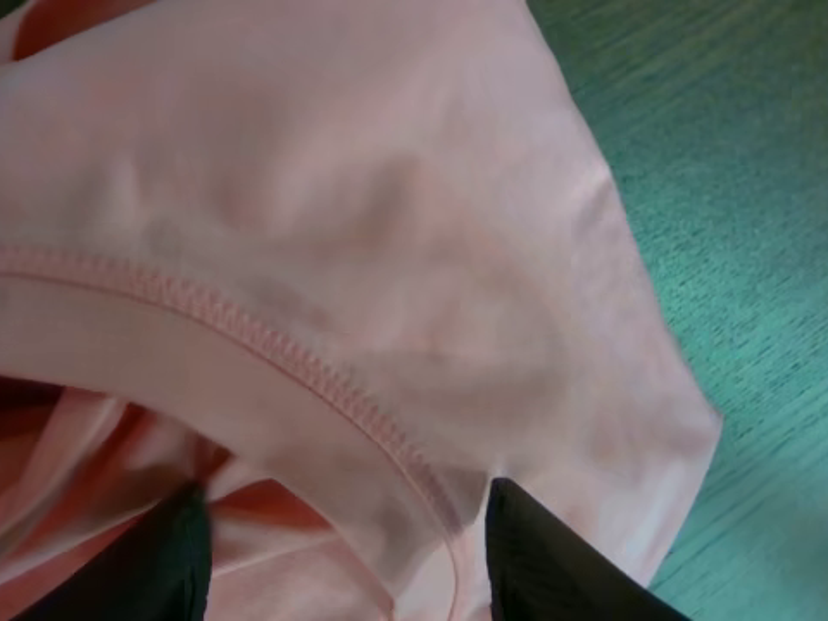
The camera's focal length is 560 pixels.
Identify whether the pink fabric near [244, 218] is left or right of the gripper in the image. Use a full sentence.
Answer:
Relative to my fingers, the pink fabric near [244, 218] is on my left.
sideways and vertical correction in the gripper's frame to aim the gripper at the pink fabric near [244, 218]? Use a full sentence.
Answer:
Aligning the claw with the pink fabric near [244, 218] in gripper coordinates takes 1.7 cm to the left and 4.6 cm up.
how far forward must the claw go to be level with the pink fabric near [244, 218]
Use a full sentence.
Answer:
The approach depth from the fingertips to the pink fabric near [244, 218] is about 1.8 cm.
